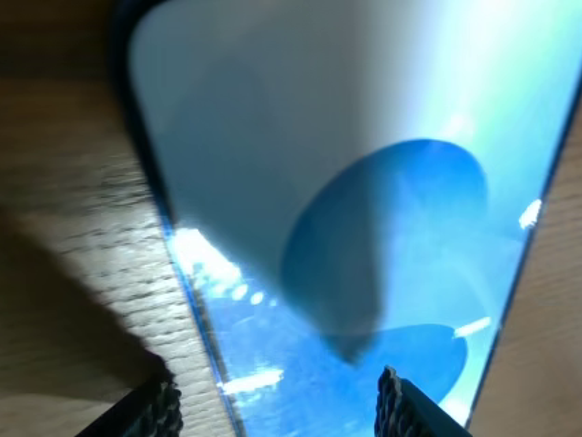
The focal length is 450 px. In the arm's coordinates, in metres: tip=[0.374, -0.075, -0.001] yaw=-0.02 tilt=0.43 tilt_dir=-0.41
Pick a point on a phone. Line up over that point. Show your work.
Phone: at (347, 123)
Spot straight below the gripper: (269, 391)
Error right in the image ≈ 0.011 m
Error up in the image ≈ 0.060 m
Image right, in the arm's axes = (cos(yaw), sin(yaw)) = (cos(-0.02), sin(-0.02)) = (1.000, -0.020)
Image up, in the arm's axes = (-sin(yaw), cos(yaw)) = (0.020, 1.000)
Move = error right · image right + error up · image up = 0.011 · (1.000, -0.020) + 0.060 · (0.020, 1.000) = (0.012, 0.060) m
New position = tip + move = (0.374, -0.075) + (0.012, 0.060) = (0.386, -0.015) m
Length of the move = √(0.012² + 0.060²) = 0.061 m
Already lined up (within 0.02 m)? 0.061 ≥ 0.02, so no
